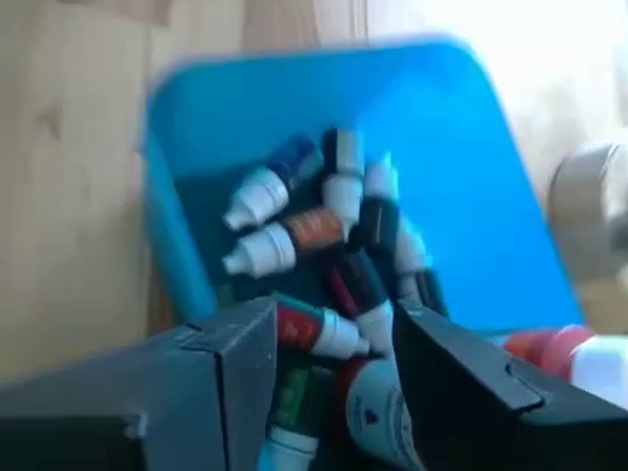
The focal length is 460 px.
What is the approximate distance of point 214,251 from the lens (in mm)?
176

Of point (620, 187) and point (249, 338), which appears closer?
point (249, 338)

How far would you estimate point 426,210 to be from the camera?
8.35 inches

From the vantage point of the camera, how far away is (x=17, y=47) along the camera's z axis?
160 millimetres

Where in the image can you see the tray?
(461,150)

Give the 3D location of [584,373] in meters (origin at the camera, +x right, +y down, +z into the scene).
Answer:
(0.074, 0.038, 0.129)

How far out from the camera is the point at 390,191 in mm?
204

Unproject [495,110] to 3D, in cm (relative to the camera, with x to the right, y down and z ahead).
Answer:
(6.5, -4.5, 16.9)

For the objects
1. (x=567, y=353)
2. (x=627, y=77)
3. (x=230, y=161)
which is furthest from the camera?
(x=627, y=77)

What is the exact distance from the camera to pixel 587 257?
0.258m

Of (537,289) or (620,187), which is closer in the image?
(537,289)

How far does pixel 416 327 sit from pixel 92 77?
151mm

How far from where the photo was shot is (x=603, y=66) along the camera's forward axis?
0.338 m

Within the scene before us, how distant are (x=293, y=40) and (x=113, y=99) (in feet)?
0.291

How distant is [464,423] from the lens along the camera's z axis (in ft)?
0.235

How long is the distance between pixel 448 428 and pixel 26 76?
0.173 meters

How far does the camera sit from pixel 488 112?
6.72 inches

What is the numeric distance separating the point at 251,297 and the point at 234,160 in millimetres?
54
